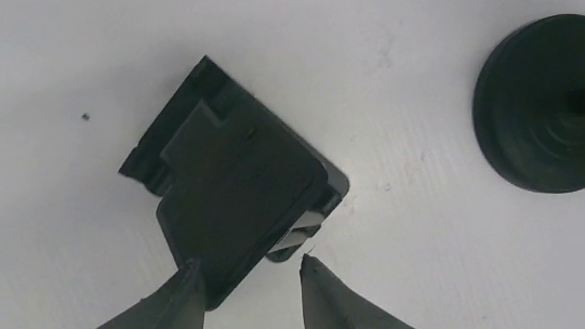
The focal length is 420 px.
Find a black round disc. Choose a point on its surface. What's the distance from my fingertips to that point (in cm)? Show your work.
Where the fingertips would meet: at (252, 265), depth: about 14.9 cm
Black round disc: at (549, 58), depth: about 25.7 cm
Ahead = object depth - fingertip depth = 25.7 - 14.9 = 10.8 cm
Right of the fingertips: about 18.2 cm
Down from the fingertips: about -11.4 cm
Straight-line distance = sqrt(ahead^2 + right^2 + down^2) = sqrt(10.8^2 + 18.2^2 + (-11.4)^2) = 24.0 cm
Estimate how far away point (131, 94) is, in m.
0.249
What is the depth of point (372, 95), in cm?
26.3
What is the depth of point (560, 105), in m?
0.260
